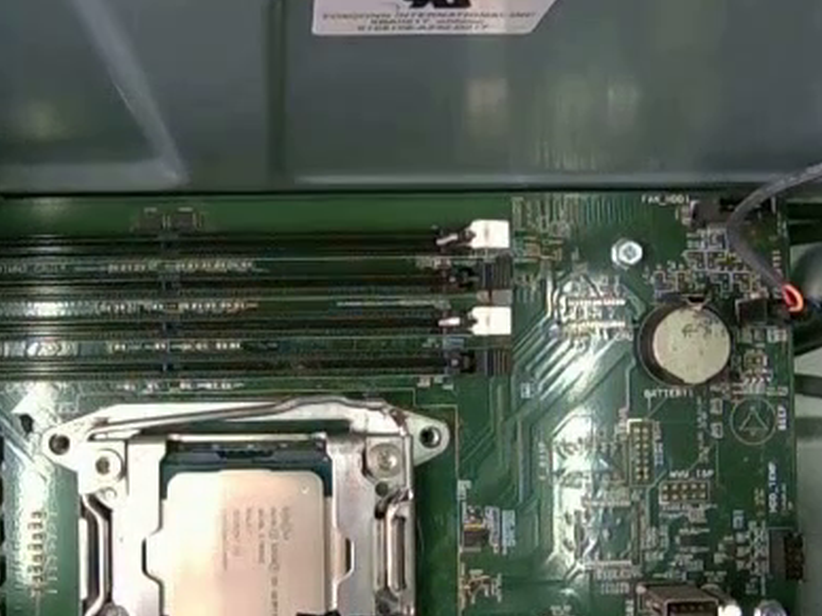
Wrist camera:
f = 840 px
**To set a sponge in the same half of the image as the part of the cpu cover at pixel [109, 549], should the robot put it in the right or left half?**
left

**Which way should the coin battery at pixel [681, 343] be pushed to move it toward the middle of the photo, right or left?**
left

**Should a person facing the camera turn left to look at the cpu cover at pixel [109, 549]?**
no

